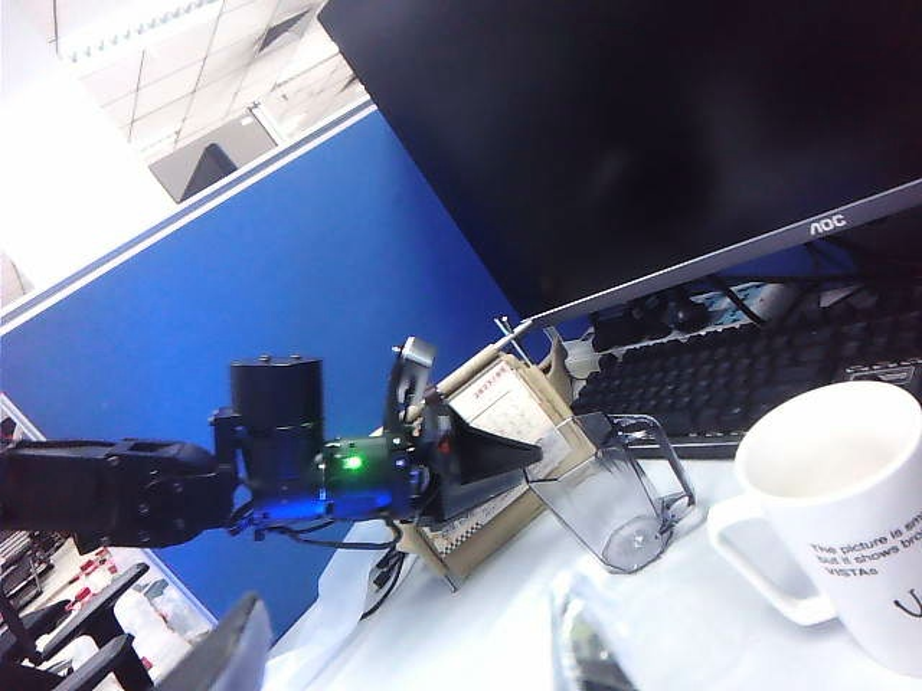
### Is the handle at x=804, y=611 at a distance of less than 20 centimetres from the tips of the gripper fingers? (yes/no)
no

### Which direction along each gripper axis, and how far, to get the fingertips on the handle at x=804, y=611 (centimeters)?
19.1 centimetres to the right; 23.5 centimetres down; 17.5 centimetres forward

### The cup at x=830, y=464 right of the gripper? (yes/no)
yes

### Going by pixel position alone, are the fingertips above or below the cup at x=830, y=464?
below

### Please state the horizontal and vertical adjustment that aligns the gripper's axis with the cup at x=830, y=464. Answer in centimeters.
18.9 centimetres to the right; 14.6 centimetres down

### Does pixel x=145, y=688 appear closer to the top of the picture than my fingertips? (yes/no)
no

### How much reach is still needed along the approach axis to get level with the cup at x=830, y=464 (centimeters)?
approximately 19.5 centimetres

